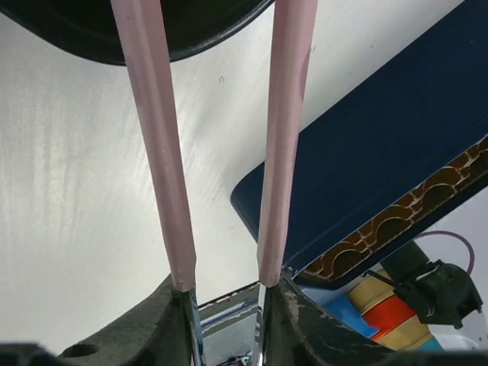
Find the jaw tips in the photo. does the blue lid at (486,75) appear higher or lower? higher
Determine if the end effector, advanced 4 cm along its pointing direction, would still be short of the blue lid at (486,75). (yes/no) yes
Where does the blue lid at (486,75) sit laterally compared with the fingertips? 121 mm right
